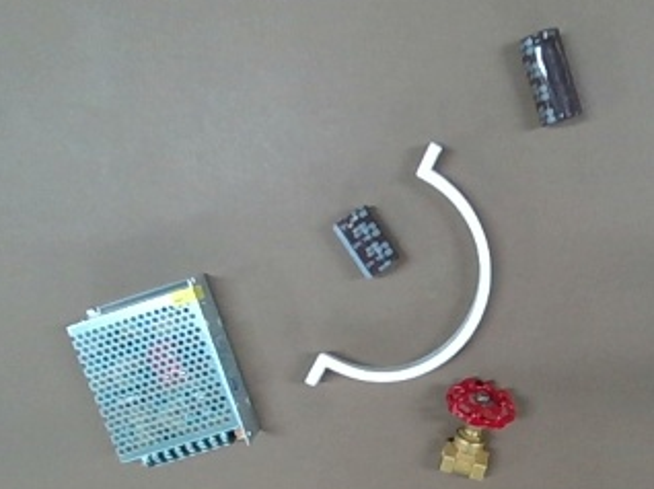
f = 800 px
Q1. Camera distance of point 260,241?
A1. Roughly 61.0 cm.

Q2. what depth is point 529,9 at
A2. Roughly 56.8 cm.

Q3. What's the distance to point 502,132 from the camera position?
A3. Roughly 57.7 cm.

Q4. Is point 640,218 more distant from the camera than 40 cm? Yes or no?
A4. Yes.

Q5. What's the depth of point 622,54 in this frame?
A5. Roughly 56.0 cm.

